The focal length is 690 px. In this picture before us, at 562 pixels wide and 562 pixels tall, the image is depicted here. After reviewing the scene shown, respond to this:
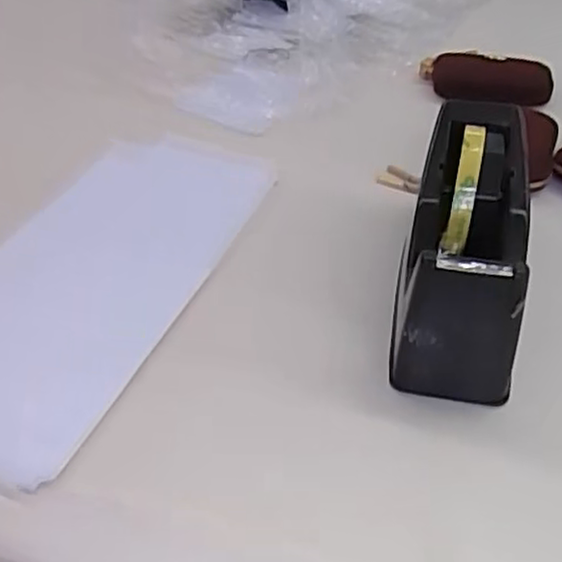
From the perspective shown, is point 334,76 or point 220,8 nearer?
point 334,76

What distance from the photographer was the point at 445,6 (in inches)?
33.71

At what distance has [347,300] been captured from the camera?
17.83 inches

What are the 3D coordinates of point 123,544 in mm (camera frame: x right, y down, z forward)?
(-79, 131, 338)

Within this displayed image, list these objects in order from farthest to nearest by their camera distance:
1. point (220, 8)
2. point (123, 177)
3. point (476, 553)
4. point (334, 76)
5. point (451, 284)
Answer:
point (220, 8) → point (334, 76) → point (123, 177) → point (451, 284) → point (476, 553)

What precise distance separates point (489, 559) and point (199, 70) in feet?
1.899

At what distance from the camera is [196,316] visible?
1.482ft

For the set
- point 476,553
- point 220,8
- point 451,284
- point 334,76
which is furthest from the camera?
point 220,8

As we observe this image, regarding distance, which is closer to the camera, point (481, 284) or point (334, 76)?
point (481, 284)

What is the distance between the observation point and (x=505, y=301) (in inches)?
13.89

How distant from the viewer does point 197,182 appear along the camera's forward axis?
548mm

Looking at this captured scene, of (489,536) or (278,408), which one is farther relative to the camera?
(278,408)

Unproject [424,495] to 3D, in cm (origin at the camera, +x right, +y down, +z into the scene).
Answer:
(7.5, 11.2, 35.0)

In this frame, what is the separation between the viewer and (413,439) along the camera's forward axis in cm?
37.7

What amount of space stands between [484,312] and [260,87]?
403 millimetres

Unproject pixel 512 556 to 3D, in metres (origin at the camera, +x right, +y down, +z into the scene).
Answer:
(0.112, 0.133, 0.320)

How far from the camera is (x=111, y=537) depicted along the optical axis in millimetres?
340

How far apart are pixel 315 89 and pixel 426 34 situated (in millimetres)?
190

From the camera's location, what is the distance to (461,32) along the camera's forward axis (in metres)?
0.836

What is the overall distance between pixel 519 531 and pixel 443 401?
91mm

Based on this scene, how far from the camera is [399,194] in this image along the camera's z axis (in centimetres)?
56.2

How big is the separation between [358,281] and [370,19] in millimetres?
480

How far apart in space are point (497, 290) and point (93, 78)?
522 mm
